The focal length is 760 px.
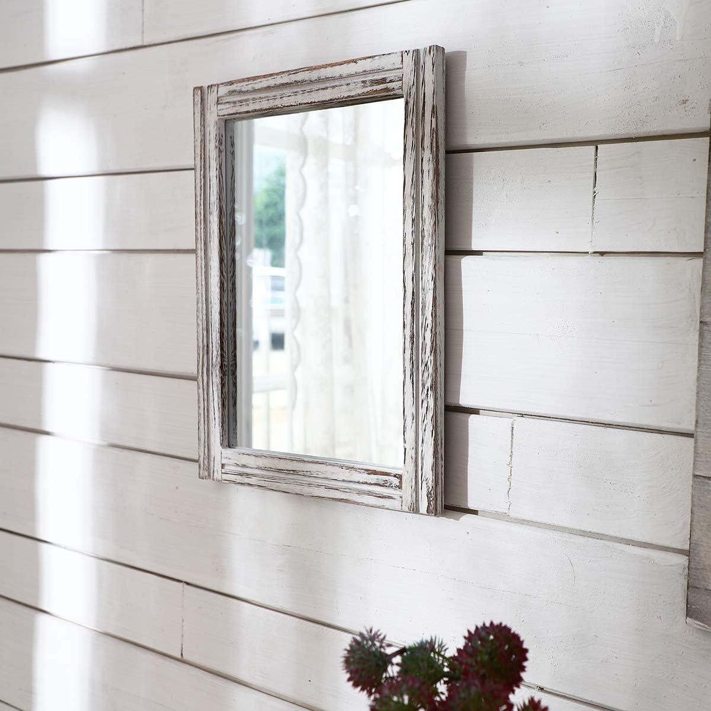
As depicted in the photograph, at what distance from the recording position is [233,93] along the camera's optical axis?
1.02 meters

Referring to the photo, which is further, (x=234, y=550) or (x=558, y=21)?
(x=234, y=550)

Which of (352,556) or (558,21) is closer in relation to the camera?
(558,21)

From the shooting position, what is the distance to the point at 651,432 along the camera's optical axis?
0.79 metres

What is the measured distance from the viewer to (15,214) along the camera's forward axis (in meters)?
1.30

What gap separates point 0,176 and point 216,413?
0.63 meters

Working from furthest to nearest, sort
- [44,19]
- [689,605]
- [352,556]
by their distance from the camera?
[44,19] → [352,556] → [689,605]

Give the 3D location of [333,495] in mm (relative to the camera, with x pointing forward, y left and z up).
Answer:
(971, 29, -180)

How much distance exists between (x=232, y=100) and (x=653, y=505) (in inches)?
28.7

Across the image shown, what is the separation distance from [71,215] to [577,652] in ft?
3.22

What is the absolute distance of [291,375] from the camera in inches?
52.6

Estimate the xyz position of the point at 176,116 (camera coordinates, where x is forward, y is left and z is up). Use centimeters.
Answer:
(111, 26, 35)

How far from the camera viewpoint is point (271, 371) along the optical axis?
1234mm

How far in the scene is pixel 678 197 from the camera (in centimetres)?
76

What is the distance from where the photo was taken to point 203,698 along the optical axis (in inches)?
44.4

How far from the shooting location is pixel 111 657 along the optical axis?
1.22 m

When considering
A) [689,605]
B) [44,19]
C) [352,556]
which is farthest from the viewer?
[44,19]

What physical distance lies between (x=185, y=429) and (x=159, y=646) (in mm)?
350

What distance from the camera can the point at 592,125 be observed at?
31.6 inches

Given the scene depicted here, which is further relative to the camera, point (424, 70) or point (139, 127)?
point (139, 127)

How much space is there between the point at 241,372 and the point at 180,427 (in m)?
0.13

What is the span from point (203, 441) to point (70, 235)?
43 centimetres

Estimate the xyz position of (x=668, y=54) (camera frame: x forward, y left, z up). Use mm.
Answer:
(754, -313, 301)
